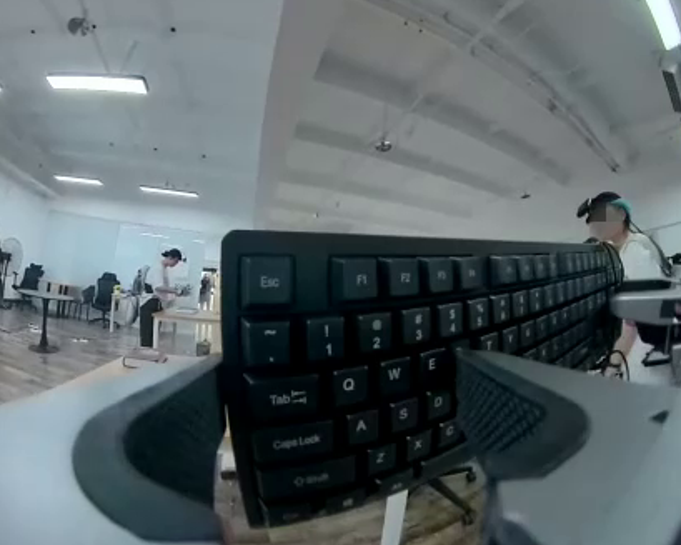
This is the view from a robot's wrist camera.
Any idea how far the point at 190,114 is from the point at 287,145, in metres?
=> 2.88 m
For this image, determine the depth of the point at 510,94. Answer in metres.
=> 2.20 m
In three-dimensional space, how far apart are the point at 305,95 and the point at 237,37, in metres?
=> 1.88 m
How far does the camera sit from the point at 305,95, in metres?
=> 1.08 m
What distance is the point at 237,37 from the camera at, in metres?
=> 1.79 m
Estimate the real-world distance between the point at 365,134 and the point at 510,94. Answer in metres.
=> 2.20 m
